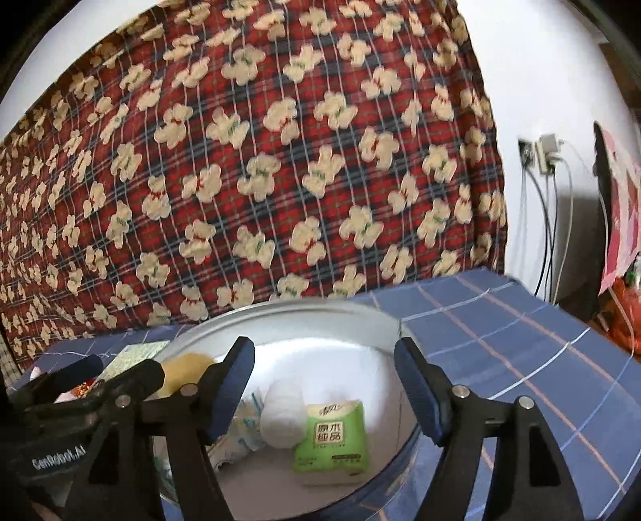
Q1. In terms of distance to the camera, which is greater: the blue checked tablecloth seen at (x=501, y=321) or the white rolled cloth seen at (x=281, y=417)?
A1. The blue checked tablecloth is the more distant one.

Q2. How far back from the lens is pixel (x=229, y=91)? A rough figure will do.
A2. It's 296 mm away.

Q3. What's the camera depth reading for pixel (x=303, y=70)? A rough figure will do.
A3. I'd estimate 312 mm.

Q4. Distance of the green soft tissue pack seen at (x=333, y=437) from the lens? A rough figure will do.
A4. It's 145 mm away.

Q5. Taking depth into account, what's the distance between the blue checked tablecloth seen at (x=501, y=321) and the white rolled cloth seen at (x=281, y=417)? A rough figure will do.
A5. ~310 mm

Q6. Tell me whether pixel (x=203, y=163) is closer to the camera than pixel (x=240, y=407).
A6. No.

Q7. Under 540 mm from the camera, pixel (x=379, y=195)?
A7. Yes.

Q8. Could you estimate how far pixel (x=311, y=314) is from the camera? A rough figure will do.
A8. About 312 mm.

